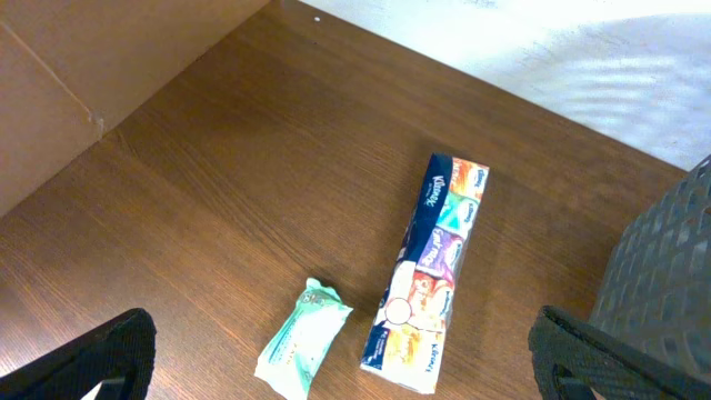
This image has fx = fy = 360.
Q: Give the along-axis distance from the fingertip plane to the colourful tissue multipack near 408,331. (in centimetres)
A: The fingertips would come level with the colourful tissue multipack near 408,331 after a forward move of 19.3 centimetres.
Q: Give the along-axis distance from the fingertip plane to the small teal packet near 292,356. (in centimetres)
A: The fingertips would come level with the small teal packet near 292,356 after a forward move of 18.5 centimetres.
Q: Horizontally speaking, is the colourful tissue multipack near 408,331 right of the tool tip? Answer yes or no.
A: yes
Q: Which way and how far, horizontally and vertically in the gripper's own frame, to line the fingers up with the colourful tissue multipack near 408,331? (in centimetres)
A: In the gripper frame, pointing the fingers straight at the colourful tissue multipack near 408,331 calls for a shift of 5.2 centimetres right and 20.2 centimetres down.
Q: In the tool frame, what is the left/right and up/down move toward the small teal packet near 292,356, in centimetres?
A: The in-plane displacement from the gripper axis to the small teal packet near 292,356 amounts to 6.3 centimetres left and 22.7 centimetres down.
